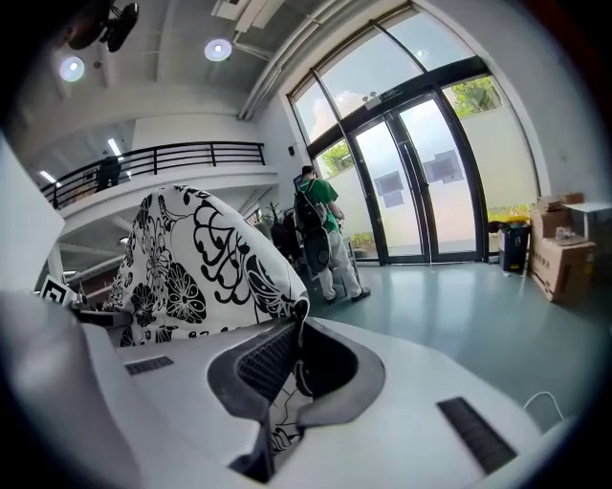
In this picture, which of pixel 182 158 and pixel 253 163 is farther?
pixel 253 163

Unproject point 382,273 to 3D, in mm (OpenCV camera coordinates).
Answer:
(1257, 430, 2105)

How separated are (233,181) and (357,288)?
121.69 inches

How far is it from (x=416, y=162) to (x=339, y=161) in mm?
1349

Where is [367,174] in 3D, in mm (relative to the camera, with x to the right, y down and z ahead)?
(1098, -1229, 2175)

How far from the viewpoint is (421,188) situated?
164.2cm

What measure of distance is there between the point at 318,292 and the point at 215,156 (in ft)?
12.09

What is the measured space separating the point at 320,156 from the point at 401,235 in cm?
220.1

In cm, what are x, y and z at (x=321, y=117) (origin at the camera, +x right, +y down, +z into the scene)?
(39.0, -266.4, 238.2)

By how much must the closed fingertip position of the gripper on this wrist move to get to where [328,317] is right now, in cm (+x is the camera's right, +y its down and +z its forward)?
(29.3, 74.2, 139.8)

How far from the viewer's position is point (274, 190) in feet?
12.10

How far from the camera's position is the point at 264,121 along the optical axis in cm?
316.2

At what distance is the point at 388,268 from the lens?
2.20 meters

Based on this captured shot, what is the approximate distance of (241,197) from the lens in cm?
434.7

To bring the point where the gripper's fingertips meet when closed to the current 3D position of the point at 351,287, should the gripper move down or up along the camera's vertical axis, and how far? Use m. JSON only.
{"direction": "down", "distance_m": 0.435}

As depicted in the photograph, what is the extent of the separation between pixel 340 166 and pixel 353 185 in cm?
46.1

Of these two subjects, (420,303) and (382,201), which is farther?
(382,201)

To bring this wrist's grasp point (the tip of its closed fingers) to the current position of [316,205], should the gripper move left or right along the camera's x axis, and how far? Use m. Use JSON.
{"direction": "right", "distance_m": 0.147}

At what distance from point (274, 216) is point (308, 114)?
8.135ft

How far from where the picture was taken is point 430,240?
1.73 m

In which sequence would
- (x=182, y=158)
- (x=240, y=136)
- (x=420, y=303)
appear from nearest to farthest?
(x=420, y=303) → (x=182, y=158) → (x=240, y=136)

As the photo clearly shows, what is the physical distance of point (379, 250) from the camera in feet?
7.74

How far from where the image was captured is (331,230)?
155.8 cm

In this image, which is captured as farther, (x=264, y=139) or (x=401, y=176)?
(x=264, y=139)

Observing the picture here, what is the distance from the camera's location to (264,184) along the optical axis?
3.30 m

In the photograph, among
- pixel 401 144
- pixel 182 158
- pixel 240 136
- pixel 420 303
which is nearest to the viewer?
pixel 420 303

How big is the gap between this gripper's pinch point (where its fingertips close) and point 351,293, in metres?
1.76
